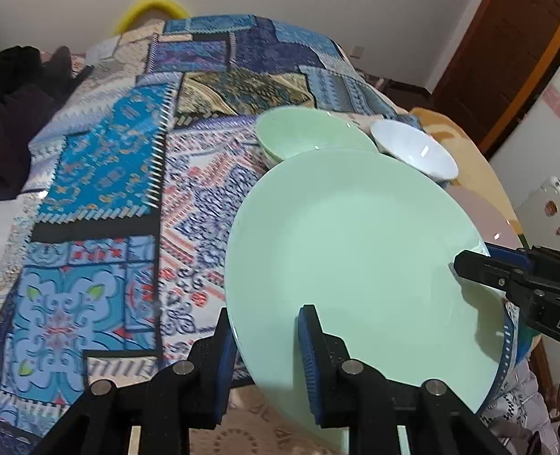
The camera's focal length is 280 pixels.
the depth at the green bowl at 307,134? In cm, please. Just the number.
34.0
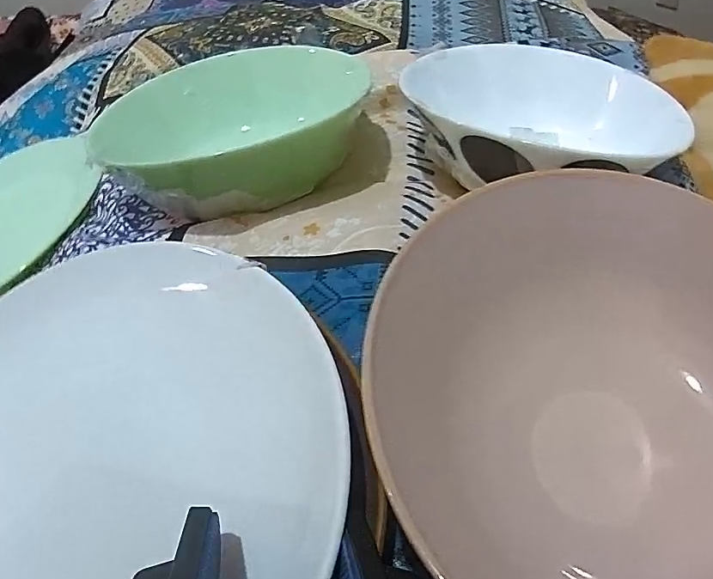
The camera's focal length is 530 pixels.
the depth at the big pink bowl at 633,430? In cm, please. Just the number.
14.8
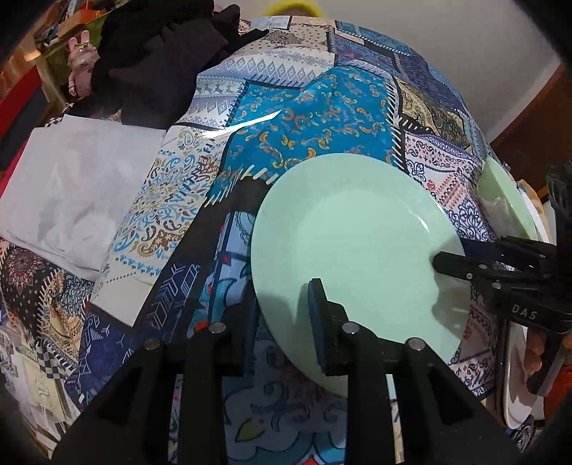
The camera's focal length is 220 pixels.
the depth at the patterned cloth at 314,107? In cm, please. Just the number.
20.5
